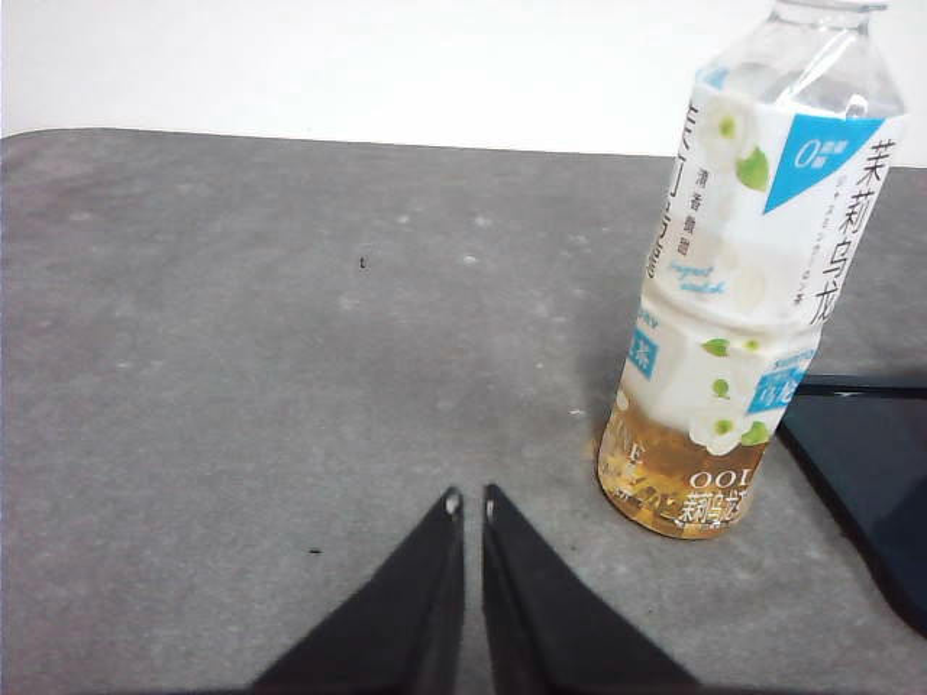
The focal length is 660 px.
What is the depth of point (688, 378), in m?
0.221
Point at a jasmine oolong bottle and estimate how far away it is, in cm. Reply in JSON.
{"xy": [793, 126], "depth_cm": 17.0}
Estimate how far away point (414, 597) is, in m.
0.082
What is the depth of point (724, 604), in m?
0.248
